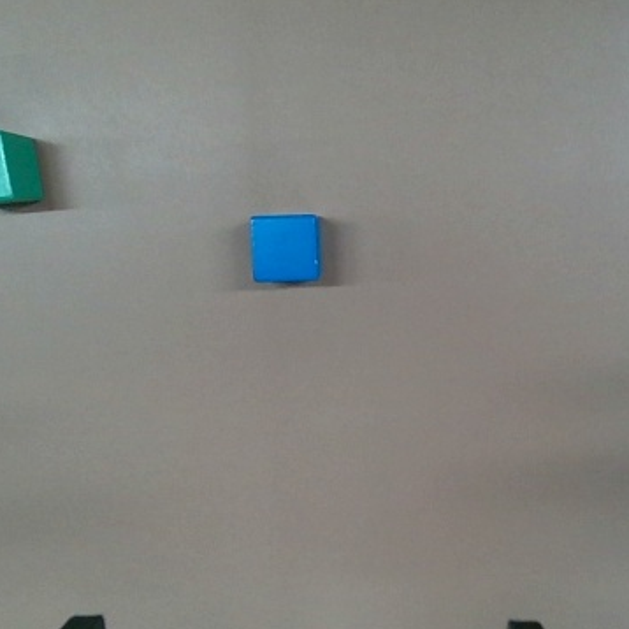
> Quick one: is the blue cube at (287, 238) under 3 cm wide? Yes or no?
no
